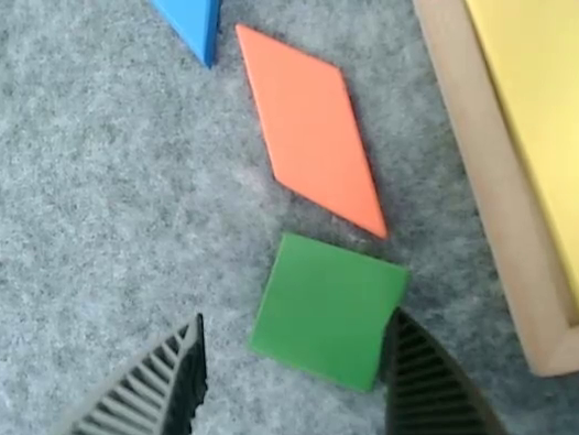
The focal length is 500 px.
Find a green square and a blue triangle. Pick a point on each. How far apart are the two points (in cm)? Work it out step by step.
Green square: pixel (328, 311), depth ≈ 13.5 cm
Blue triangle: pixel (190, 20), depth ≈ 14.9 cm
Gap across the image ≈ 9.4 cm
Depth gap = 14.9 - 13.5 = 1.4 cm
Total distance = √(gap across the image² + depth gap²) = √(9.4² + 1.4²) = 9.5 cm
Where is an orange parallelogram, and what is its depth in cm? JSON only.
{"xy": [312, 127], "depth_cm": 13.8}
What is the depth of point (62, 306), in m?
0.168
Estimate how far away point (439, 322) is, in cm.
13.7
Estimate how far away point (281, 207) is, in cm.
14.9
